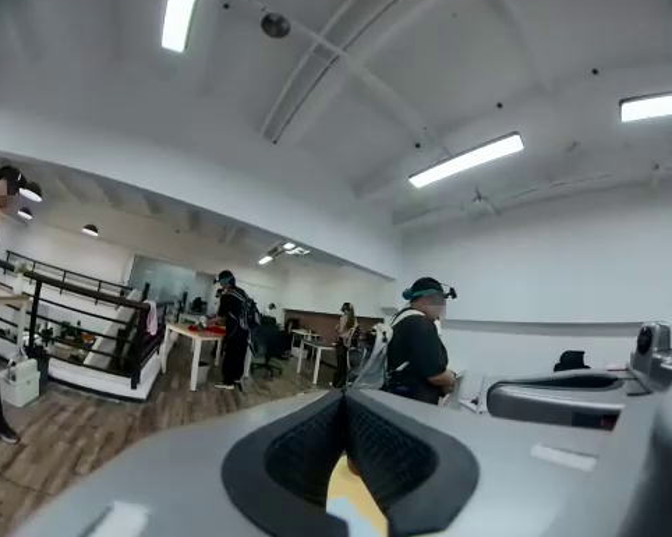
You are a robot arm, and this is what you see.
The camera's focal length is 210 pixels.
1. Checking: how far is the spot at (243, 310) from my camera right now?
About 2.71 metres.
2. Would you say the spot at (375, 281) lies more than 7 metres from where the camera is? (yes/no)
No.
3. Of the spot at (229, 186) and the spot at (439, 184), which sits deeper in the scene?
The spot at (439, 184).
